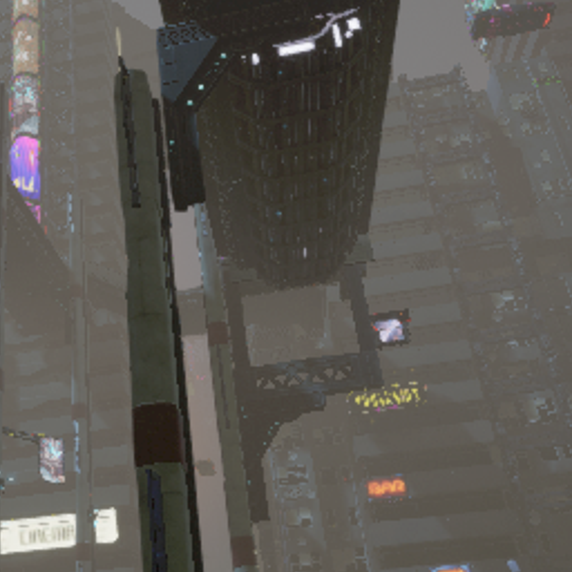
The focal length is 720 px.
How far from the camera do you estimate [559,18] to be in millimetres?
73407

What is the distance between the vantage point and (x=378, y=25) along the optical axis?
64.7ft

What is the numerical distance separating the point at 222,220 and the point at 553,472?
36.4 metres

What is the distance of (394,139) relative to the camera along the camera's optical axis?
62782 mm

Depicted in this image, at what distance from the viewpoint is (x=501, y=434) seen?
5145 centimetres

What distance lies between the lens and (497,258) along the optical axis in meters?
62.0

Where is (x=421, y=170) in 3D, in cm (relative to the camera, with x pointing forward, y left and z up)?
(6079, -1010, 889)

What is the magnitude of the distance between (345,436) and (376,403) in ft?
12.7

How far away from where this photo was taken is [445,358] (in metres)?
53.3

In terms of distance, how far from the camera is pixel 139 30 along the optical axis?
78.2 metres

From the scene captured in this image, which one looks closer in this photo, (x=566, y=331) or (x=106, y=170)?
(x=566, y=331)

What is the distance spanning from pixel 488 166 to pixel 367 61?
44714 mm

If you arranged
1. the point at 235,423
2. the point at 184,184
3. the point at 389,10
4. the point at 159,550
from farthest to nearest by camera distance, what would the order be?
the point at 235,423
the point at 389,10
the point at 184,184
the point at 159,550

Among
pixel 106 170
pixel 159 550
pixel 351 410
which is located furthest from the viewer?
pixel 106 170

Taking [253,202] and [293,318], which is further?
[293,318]

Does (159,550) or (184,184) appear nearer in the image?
(159,550)

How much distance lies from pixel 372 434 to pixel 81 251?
24648 millimetres

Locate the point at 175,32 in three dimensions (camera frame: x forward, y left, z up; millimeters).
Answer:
(17500, 2763, 6027)

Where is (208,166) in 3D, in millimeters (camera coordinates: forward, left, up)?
(24109, 2705, 3921)

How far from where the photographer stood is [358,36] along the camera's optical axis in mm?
18562

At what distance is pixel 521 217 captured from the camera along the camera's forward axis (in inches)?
2445

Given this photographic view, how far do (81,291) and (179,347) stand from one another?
3739 centimetres

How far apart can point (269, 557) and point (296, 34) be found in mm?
40676
